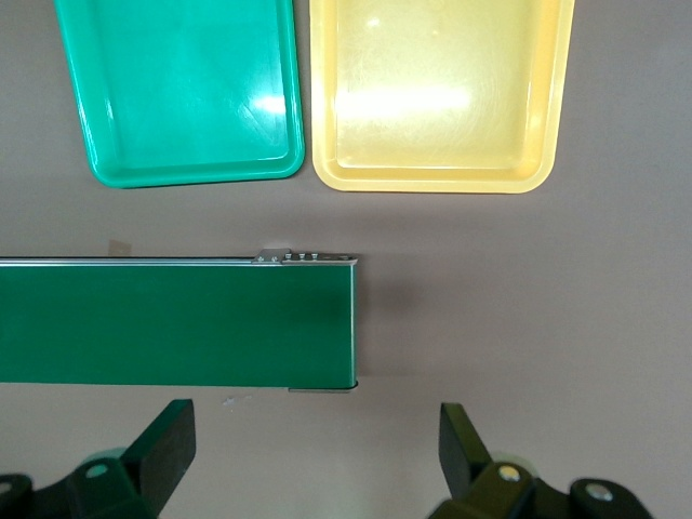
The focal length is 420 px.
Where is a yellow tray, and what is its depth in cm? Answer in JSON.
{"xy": [438, 92], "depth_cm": 46.6}
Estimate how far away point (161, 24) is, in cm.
46.2
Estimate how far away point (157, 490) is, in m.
0.121
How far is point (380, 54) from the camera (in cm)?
45.9
